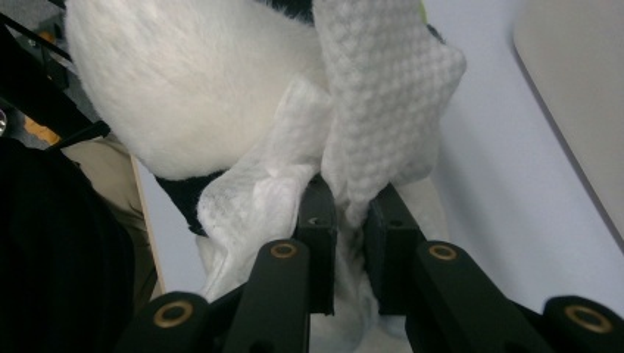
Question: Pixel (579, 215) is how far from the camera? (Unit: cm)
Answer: About 21.1 cm.

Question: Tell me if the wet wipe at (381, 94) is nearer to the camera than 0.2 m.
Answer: Yep.

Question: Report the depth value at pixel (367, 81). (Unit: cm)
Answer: About 7.8 cm.

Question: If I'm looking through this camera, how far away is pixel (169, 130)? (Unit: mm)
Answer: About 102 mm.

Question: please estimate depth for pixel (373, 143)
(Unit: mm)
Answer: About 85 mm.

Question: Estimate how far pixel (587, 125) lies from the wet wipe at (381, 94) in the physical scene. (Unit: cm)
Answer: About 19.5 cm.

